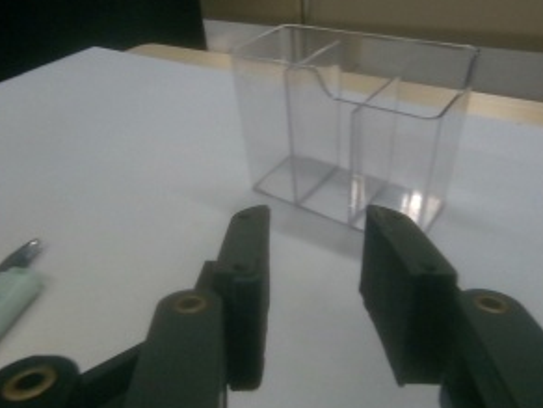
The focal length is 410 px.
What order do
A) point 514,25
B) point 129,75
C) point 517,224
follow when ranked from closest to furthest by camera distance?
point 517,224 < point 129,75 < point 514,25

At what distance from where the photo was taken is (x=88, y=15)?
1095 millimetres

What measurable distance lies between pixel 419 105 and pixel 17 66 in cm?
102.6

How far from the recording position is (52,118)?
43.7 centimetres

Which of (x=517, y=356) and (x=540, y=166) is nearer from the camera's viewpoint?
(x=517, y=356)

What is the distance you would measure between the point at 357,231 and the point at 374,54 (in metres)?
0.11

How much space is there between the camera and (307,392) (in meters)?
0.18

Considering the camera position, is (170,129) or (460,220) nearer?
(460,220)

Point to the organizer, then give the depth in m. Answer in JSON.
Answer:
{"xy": [352, 127], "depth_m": 0.212}

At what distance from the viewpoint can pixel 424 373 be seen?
0.250ft

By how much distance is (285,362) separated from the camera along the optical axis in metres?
0.19

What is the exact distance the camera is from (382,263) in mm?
87

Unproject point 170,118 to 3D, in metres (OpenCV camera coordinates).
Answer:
(-0.102, -0.086, 0.412)

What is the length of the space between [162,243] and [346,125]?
5.43 inches

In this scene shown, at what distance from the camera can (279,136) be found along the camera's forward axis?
0.26 m

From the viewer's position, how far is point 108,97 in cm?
46.7

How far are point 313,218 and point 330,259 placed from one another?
1.57 inches

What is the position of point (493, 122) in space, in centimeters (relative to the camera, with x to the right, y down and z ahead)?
(19.3, -7.1, 34.7)
